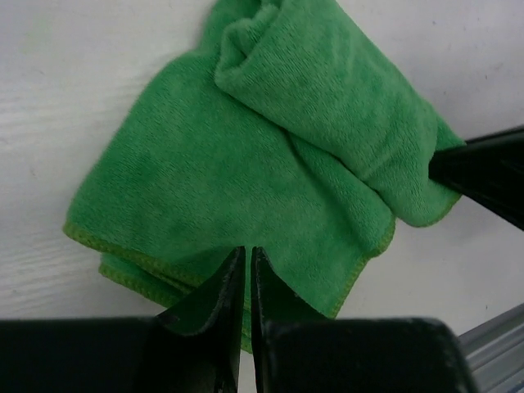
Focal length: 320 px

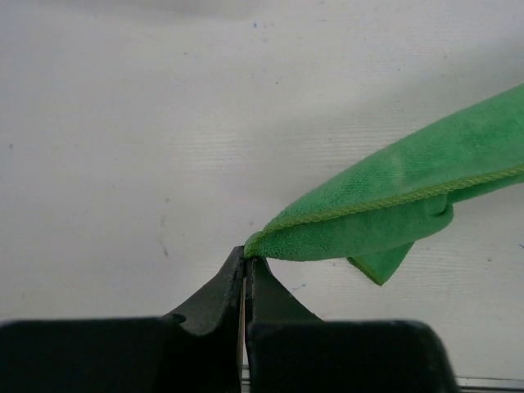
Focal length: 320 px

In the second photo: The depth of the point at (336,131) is 31.5 centimeters.
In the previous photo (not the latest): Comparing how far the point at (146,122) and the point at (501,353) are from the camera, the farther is the point at (501,353).
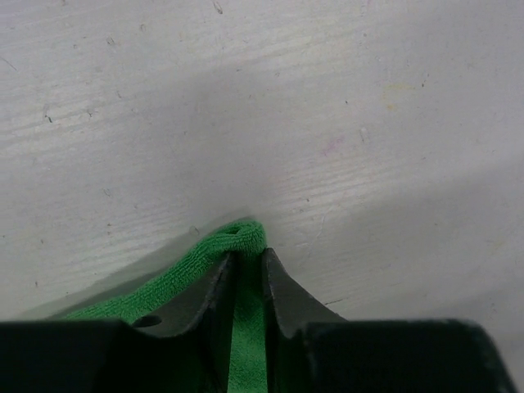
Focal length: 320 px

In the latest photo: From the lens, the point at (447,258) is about 17.0 centimeters away.
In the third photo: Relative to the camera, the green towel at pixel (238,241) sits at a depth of 14.4 centimeters.
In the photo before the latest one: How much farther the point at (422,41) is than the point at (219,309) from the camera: 22.6 centimeters.
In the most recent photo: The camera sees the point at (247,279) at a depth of 15.0 centimeters.
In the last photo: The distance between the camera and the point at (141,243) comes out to 14.8 centimeters.
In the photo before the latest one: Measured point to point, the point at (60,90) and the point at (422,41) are 38.1 centimeters apart.
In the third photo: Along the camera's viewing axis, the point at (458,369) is 3.0 centimeters out.
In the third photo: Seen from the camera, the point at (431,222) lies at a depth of 16.2 centimeters.
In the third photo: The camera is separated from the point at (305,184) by 14.8 centimeters.
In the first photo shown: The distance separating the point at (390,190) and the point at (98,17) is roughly 16.3 centimeters.
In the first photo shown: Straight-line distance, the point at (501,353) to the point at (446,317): 8.8 centimeters.
